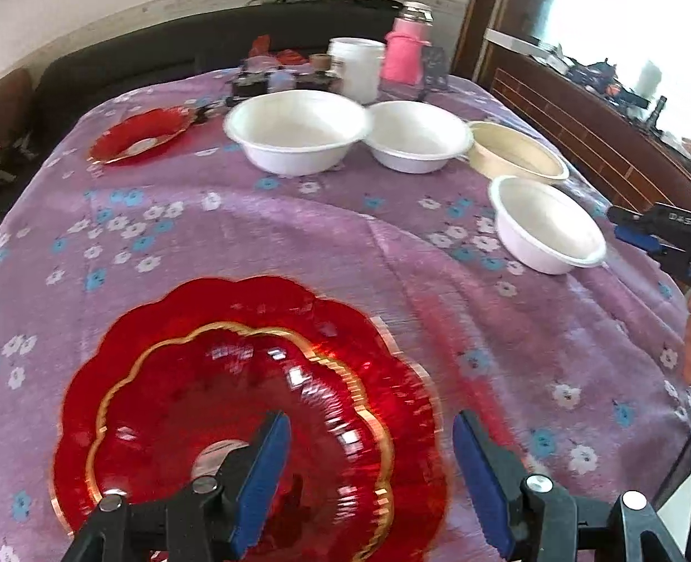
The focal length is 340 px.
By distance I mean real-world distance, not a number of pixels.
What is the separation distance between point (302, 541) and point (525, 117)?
4.729 ft

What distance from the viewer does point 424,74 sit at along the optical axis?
44.7 cm

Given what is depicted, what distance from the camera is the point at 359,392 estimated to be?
0.572ft

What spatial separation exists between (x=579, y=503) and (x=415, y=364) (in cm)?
16.3

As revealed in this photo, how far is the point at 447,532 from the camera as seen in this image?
14.3 centimetres

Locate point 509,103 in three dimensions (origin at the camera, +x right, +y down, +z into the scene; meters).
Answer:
(0.657, -0.770, 1.180)

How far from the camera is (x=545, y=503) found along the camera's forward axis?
55mm

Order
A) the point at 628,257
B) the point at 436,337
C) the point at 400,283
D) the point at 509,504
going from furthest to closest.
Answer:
the point at 628,257 → the point at 400,283 → the point at 436,337 → the point at 509,504

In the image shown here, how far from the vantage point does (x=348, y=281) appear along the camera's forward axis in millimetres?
263

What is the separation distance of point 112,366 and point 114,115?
1.926ft

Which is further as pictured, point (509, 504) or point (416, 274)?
point (416, 274)

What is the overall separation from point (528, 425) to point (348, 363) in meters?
0.132

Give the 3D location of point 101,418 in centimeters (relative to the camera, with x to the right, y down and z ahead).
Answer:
(-14.0, 7.0, 14.5)

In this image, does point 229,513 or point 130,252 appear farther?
point 130,252

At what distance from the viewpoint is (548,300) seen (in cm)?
27.2

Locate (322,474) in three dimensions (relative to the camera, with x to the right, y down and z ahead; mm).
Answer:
(-14, 102, 162)

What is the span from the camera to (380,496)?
142mm

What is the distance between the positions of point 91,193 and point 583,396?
1.740ft

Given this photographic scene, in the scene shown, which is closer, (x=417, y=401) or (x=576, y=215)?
(x=417, y=401)

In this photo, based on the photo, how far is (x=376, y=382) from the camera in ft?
0.565

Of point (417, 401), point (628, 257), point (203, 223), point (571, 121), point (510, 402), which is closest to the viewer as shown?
point (417, 401)

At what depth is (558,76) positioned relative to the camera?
0.892 metres

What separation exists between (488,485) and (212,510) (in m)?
0.069
